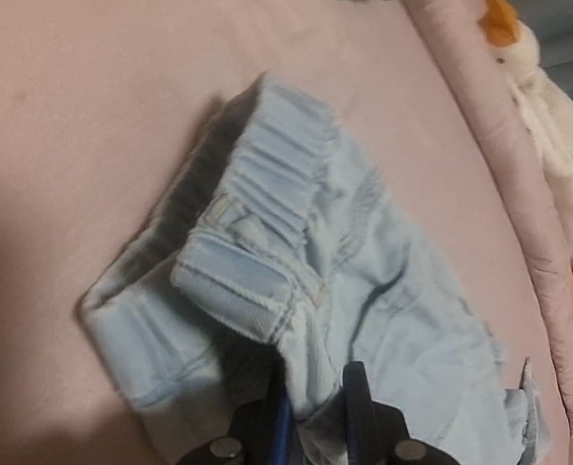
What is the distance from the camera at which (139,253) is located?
117 millimetres

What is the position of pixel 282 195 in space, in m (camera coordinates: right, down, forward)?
(-0.001, -0.012, 0.127)

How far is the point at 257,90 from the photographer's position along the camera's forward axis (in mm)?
150

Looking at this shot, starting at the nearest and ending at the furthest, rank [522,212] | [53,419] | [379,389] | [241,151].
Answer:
[53,419] < [241,151] < [379,389] < [522,212]

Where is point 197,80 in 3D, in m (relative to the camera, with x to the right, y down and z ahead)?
(-0.039, -0.066, 0.160)

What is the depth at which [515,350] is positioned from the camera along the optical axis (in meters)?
0.449

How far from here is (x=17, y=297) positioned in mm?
88

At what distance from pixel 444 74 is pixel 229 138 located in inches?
18.29

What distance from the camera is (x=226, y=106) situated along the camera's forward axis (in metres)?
0.156

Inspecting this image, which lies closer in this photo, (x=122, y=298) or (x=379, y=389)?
(x=122, y=298)

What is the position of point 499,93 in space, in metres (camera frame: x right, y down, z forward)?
(0.309, -0.216, 0.504)

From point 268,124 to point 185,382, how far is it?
0.090 meters

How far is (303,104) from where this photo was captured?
15.4 cm

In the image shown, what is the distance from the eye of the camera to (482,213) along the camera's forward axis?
0.459 m

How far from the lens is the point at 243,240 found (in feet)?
0.363

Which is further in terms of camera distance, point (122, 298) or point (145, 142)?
point (145, 142)

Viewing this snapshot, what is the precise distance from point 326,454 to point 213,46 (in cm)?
17.6

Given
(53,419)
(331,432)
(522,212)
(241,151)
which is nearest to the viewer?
(53,419)

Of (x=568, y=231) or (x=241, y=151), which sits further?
(x=568, y=231)

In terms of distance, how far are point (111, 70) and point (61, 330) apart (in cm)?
9.2

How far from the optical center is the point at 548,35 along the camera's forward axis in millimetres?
973

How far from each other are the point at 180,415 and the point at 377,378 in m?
0.098
